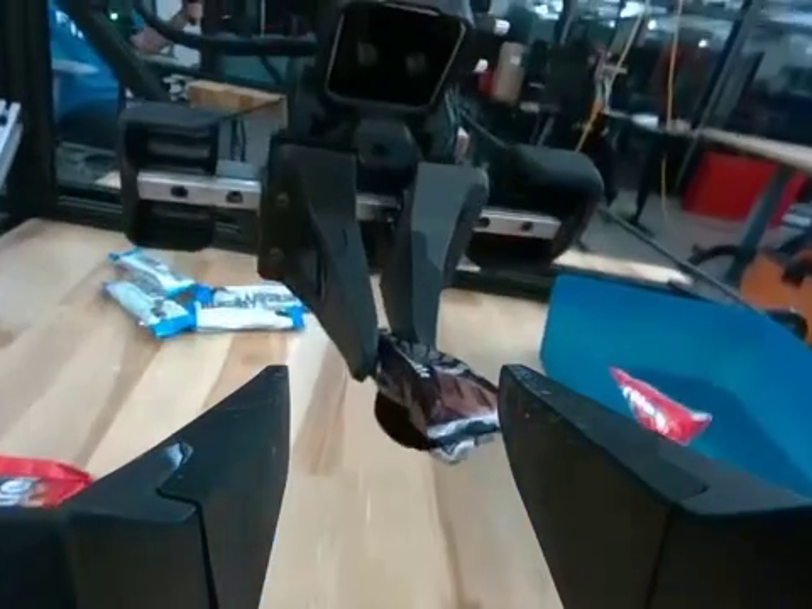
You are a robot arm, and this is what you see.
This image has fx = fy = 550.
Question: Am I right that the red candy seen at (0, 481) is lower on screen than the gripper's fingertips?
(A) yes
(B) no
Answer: A

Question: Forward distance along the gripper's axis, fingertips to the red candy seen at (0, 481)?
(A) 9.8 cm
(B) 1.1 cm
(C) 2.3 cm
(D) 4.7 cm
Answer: A

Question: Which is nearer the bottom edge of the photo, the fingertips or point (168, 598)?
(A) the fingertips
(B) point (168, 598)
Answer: B

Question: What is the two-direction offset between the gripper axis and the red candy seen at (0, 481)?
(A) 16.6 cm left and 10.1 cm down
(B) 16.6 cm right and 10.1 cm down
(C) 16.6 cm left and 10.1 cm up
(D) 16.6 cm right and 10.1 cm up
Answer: A

